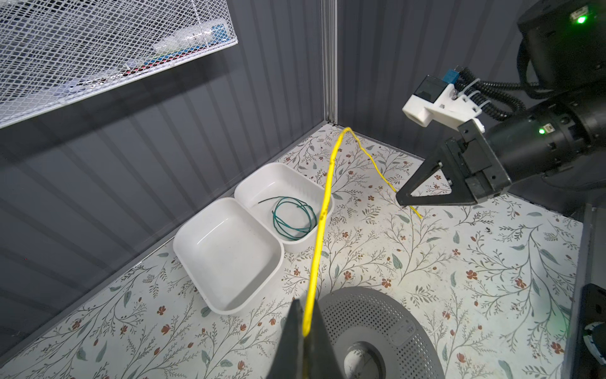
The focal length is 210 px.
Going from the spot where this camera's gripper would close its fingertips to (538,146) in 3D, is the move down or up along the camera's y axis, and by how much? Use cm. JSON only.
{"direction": "up", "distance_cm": 8.6}

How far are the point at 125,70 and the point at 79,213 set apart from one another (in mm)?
312

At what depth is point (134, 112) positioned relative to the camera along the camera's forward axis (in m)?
0.421

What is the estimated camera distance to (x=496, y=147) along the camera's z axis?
0.201 m

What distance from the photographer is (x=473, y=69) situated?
488mm

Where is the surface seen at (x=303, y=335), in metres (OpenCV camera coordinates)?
(0.000, 0.048, 0.074)

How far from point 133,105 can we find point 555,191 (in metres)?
0.952

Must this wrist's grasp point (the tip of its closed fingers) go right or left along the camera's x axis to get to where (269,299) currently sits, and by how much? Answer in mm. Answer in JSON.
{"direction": "left", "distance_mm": 67}

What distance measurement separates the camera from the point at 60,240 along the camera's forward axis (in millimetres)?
423

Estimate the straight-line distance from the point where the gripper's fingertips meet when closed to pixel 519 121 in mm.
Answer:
252

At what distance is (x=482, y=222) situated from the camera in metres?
0.482

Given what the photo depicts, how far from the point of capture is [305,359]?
0.068 metres

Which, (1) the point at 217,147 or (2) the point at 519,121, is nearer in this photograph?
(2) the point at 519,121

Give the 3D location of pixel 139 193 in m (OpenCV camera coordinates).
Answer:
(-0.379, 0.009, 0.493)

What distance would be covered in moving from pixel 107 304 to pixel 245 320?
0.311 metres

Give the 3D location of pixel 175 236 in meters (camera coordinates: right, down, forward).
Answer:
(-0.281, 0.097, 0.468)

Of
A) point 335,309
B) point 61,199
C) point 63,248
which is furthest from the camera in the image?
point 63,248

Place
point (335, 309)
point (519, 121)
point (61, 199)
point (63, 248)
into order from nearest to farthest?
point (519, 121) → point (335, 309) → point (61, 199) → point (63, 248)

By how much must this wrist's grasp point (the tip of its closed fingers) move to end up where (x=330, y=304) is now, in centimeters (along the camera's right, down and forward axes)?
(4.5, 12.3, 25.0)

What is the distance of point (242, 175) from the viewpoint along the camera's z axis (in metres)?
0.689

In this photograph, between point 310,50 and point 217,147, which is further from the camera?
point 310,50

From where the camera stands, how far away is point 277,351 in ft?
0.218

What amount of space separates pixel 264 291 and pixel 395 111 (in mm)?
616

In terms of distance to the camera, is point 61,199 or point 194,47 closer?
point 194,47

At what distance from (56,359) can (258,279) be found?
0.386 meters

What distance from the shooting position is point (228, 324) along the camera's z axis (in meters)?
0.402

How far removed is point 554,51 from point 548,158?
80 millimetres
